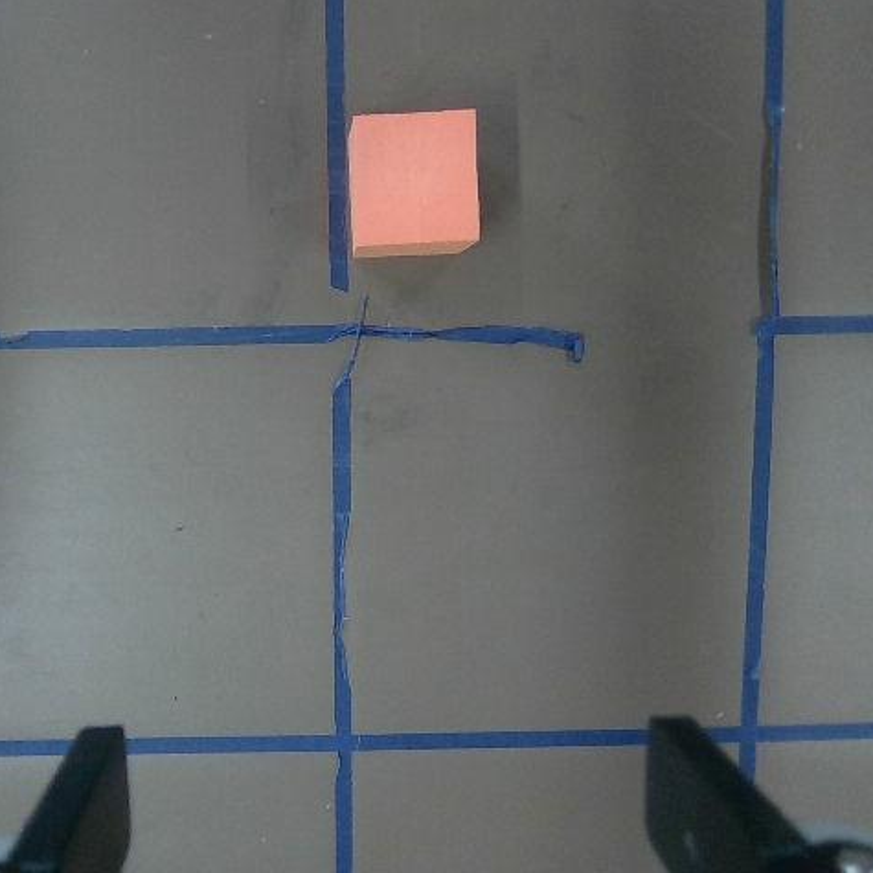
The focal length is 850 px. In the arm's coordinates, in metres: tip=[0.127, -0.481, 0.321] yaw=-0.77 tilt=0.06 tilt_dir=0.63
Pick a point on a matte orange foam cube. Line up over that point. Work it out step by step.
Matte orange foam cube: pixel (414, 160)
Going straight down, the gripper lands at: (339, 512)
Gap right in the picture ≈ 0.038 m
Gap up in the picture ≈ 0.176 m
Picture right, in the arm's axes = (cos(yaw), sin(yaw)) = (cos(-0.77), sin(-0.77)) = (0.718, -0.696)
Picture up, in the arm's axes = (-sin(yaw), cos(yaw)) = (0.696, 0.718)
Move = gap right · picture right + gap up · picture up = 0.038 · (0.718, -0.696) + 0.176 · (0.696, 0.718) = (0.150, 0.100) m
Target = tip + move = (0.127, -0.481) + (0.150, 0.100) = (0.277, -0.381) m
Length of the move = √(0.150² + 0.100²) = 0.180 m
Lined up before moving (within 0.02 m)? 0.180 ≥ 0.02, so no
